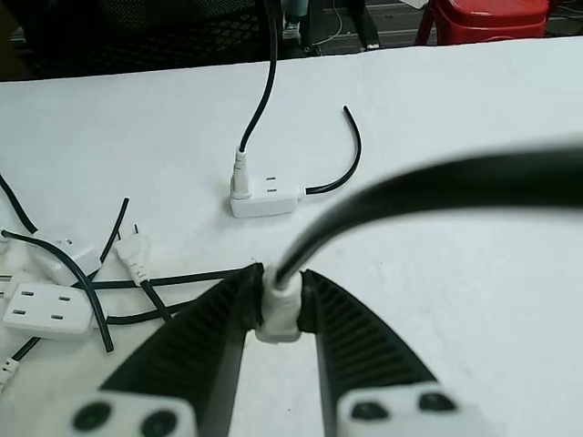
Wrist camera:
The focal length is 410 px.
Relative to the camera, the surface at (414, 48) sits at a depth of 42.7 centimeters.
In camera coordinates, the surface at (53, 115) has a depth of 38.8 centimeters.
Of the white plug @ (278, 310) and the surface at (535, 231), the one sitting further away is the surface at (535, 231).
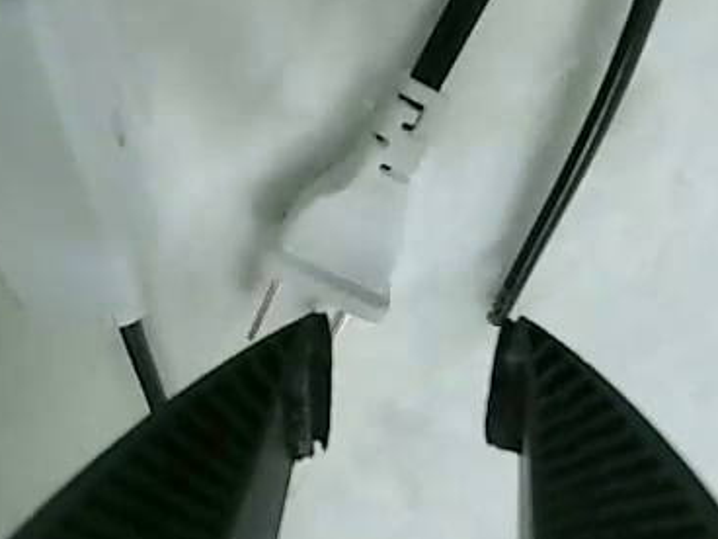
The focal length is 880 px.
Relative to the camera, the loose two-prong plug @ (338, 241) sits at a depth of 14.4 centimeters.
In camera coordinates, the white outlet block @ (26, 145) has a depth of 12.4 centimeters.
Of the surface at (379, 422) and the surface at (157, 467), the one sitting further away is the surface at (379, 422).
